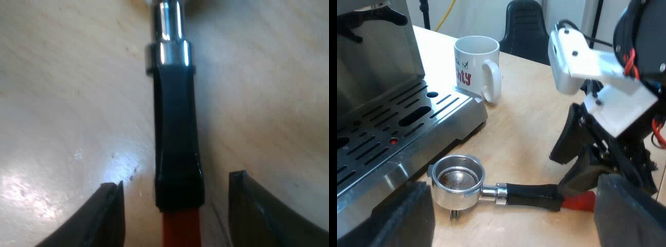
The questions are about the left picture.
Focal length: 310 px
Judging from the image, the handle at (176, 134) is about 70 mm long.
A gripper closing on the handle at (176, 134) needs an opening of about 21 mm.
